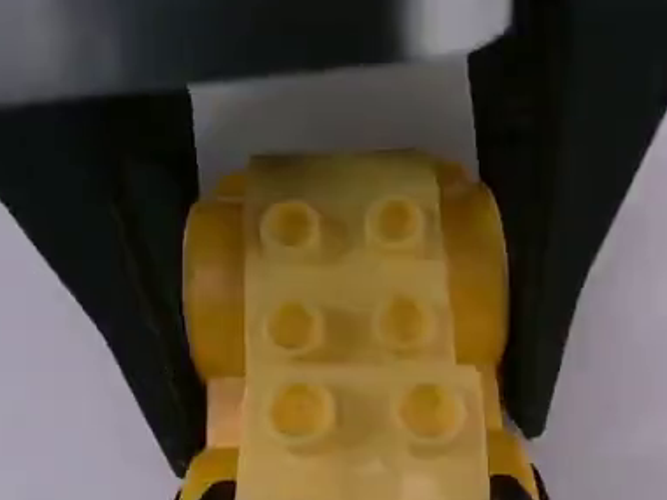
Operator: Can you tell how far the spot at (423, 206) is from the camera? Answer in cm. A rough figure will do. Use a full sentence.
Robot: The camera is separated from the spot at (423, 206) by 11 cm.
Operator: Camera-to-wheels near (218, 288) range? Answer in cm. A rough figure will do. Use a full sentence.
Robot: The wheels near (218, 288) appear at a camera distance of 11 cm.
Operator: Which one is more in the foreground, the spot at (43, 411) or the spot at (336, 371)? Use a full sentence.
Robot: Of the spot at (336, 371) and the spot at (43, 411), the one nearer the lens is the spot at (336, 371).
Operator: Which object, the spot at (616, 293) or the spot at (236, 99), has more distance to the camera? Use a full sentence.
Robot: Of the spot at (616, 293) and the spot at (236, 99), the more remote from the camera is the spot at (236, 99).
Operator: Give me the range from the camera to the spot at (601, 227). Answer in cm. A rough figure will do. Use a full sentence.
Robot: The estimated depth of the spot at (601, 227) from the camera is 10 cm.
Operator: camera to the spot at (418, 164) distance pls
Answer in cm. A rough figure will do. Use a full sentence.
Robot: The distance from the camera to the spot at (418, 164) is 12 cm.
